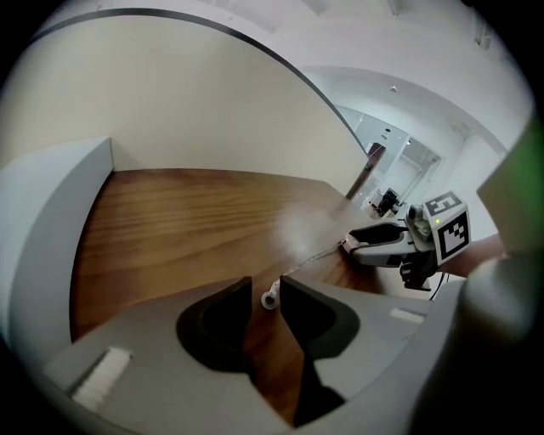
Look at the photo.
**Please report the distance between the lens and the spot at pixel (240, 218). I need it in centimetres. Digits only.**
17.4

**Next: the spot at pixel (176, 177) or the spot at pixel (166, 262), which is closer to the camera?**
spot at pixel (166, 262)

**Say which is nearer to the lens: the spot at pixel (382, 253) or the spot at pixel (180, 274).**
spot at pixel (180, 274)

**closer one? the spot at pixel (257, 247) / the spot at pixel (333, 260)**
spot at pixel (257, 247)

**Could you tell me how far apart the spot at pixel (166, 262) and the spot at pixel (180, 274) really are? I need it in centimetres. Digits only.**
1.8

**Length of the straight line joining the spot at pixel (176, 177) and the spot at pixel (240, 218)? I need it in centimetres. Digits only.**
13.6

